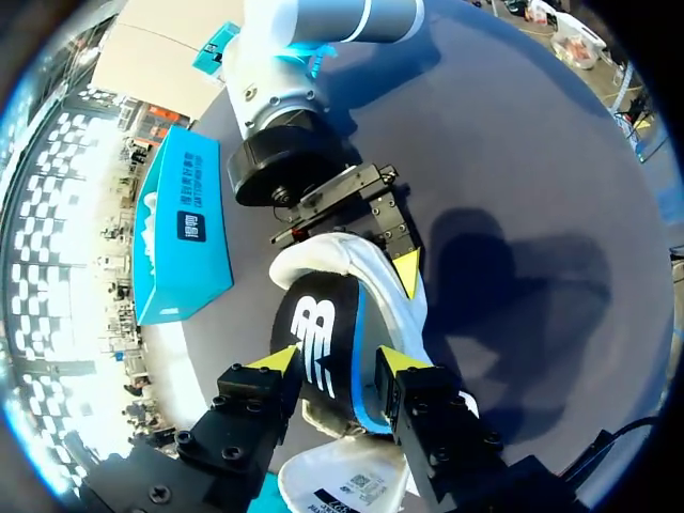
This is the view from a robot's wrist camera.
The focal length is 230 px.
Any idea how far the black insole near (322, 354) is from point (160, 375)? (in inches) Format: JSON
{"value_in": 225.7}
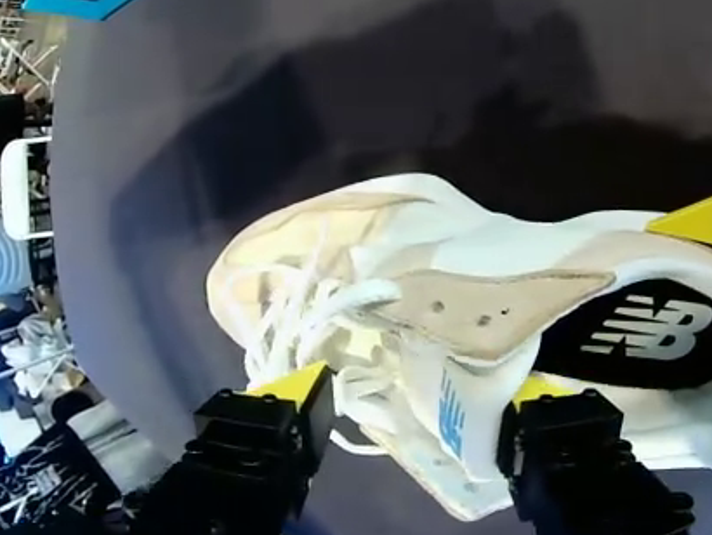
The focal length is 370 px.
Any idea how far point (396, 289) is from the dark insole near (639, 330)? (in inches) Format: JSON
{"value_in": 4.3}
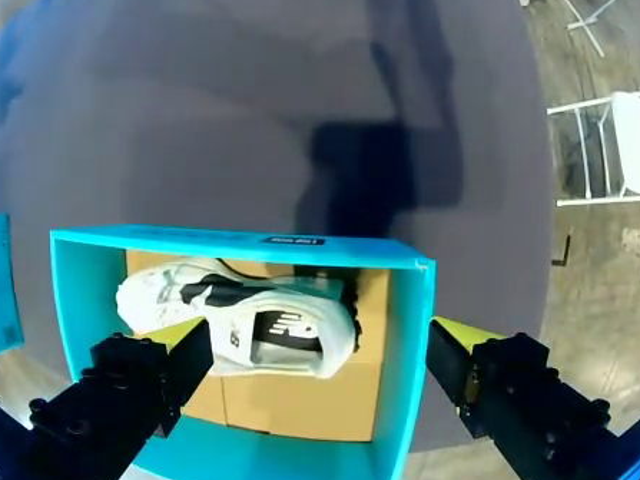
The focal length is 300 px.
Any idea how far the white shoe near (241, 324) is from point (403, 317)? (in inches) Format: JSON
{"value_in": 5.9}
